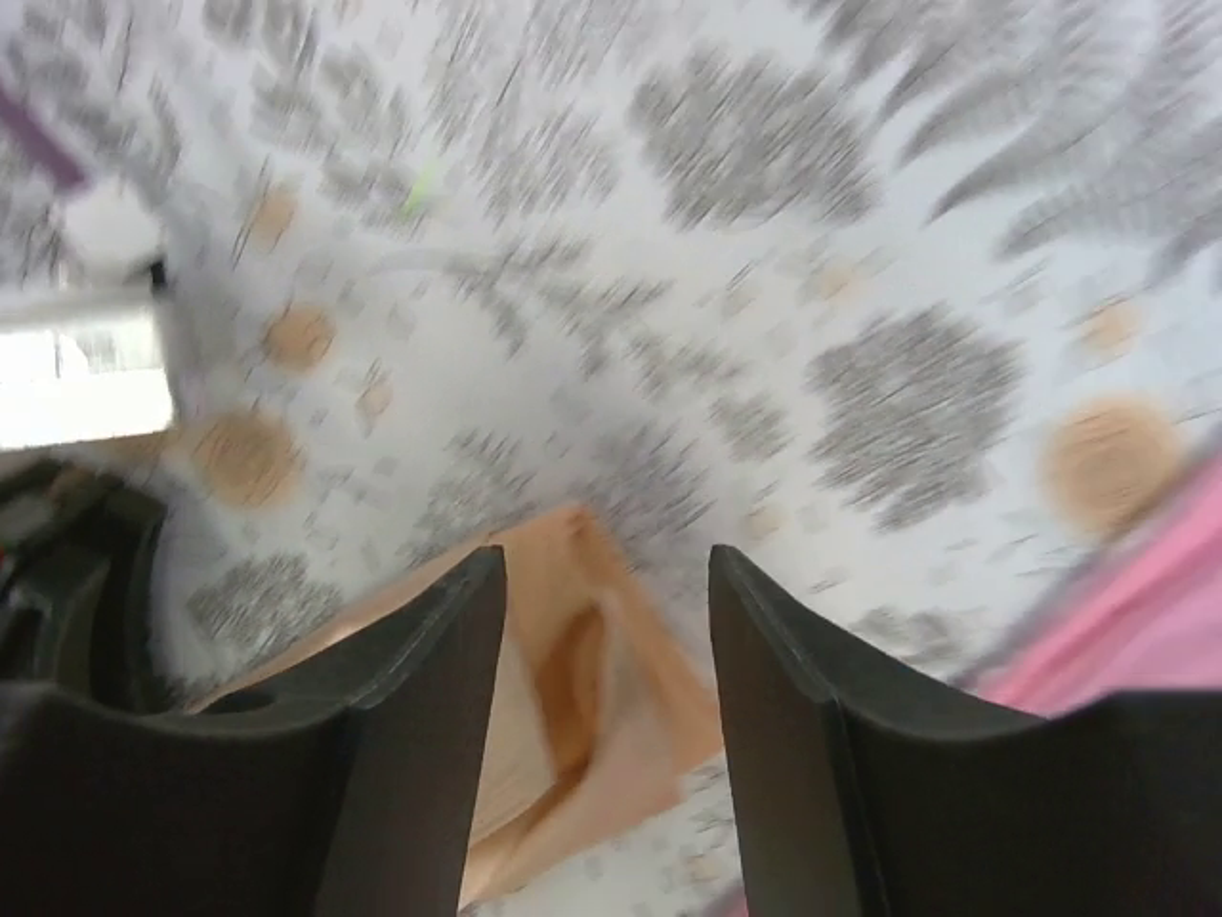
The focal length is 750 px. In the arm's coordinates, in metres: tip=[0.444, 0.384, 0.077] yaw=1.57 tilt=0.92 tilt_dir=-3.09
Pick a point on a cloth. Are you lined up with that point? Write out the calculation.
Cloth: pixel (631, 715)
Spot straight below the gripper: (624, 545)
Offset right in the picture ≈ 0.003 m
Offset up in the picture ≈ -0.041 m
Picture right, in the arm's axes = (cos(yaw), sin(yaw)) = (cos(1.57), sin(1.57)) = (0.001, 1.000)
Picture up, in the arm's axes = (-sin(yaw), cos(yaw)) = (-1.000, 0.001)
Move = offset right × picture right + offset up × picture up = 0.003 × (0.001, 1.000) + (-0.041) × (-1.000, 0.001) = (0.041, 0.003) m
Goal = tip + move = (0.444, 0.384) + (0.041, 0.003) = (0.485, 0.387) m
Length of the move = √(0.041² + 0.003²) = 0.041 m
Lined up (within 0.02 m)? 0.041 ≥ 0.02, so no
